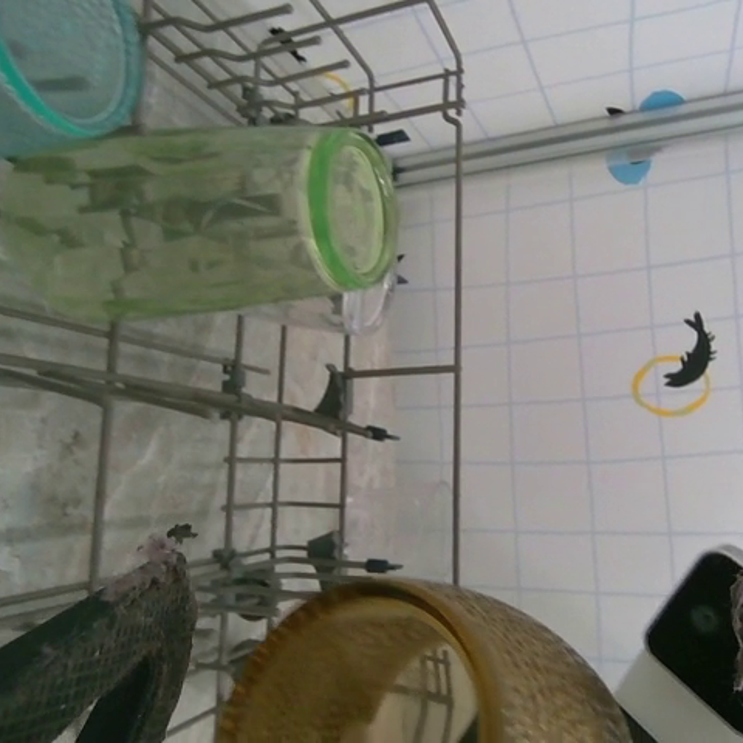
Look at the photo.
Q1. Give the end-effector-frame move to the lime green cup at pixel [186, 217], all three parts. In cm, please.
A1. I'd say 10.2 centimeters to the left, 2.3 centimeters up and 15.1 centimeters forward.

